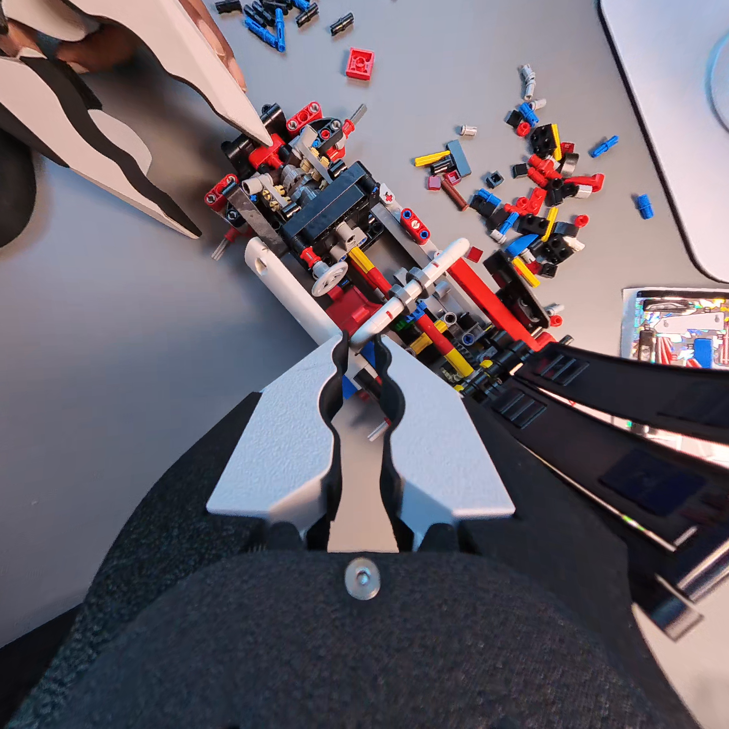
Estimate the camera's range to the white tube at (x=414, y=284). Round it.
14 centimeters.
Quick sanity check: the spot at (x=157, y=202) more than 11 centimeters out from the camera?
Yep.
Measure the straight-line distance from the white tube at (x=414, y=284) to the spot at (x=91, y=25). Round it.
20 centimeters.
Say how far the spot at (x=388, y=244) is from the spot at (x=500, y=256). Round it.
8 centimeters.
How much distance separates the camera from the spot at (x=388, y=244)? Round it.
21 centimeters.
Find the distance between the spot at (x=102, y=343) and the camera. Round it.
21 centimeters.
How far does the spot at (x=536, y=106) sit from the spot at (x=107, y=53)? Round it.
26 centimeters.
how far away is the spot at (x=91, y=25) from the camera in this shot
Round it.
15 centimeters.
